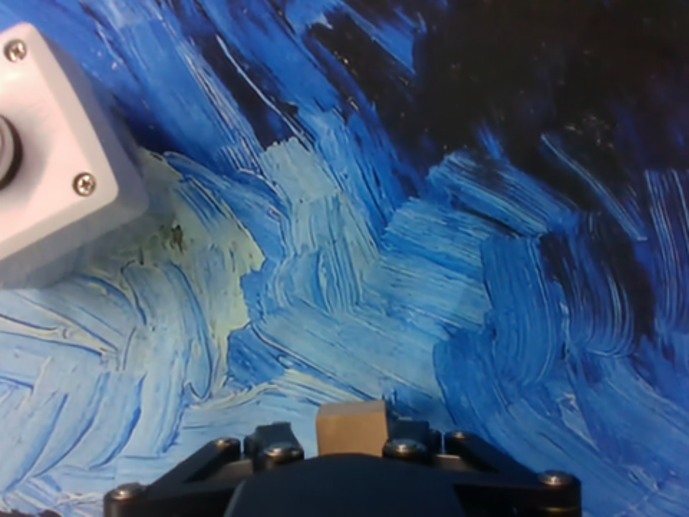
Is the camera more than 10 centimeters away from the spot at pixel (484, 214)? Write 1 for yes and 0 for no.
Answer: 1
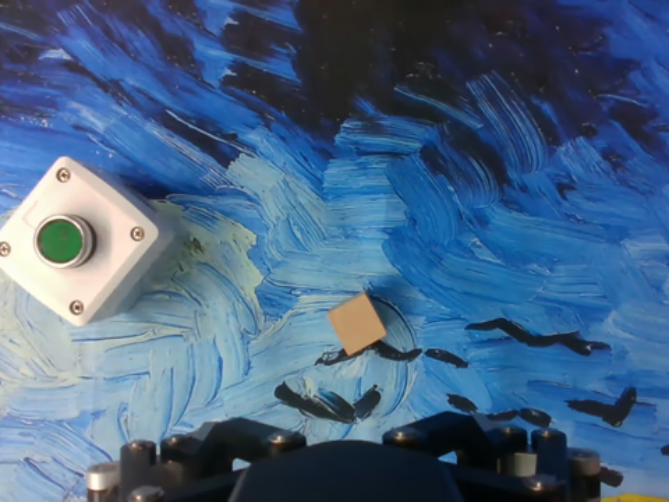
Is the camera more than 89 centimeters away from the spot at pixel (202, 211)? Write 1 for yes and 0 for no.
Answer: 0
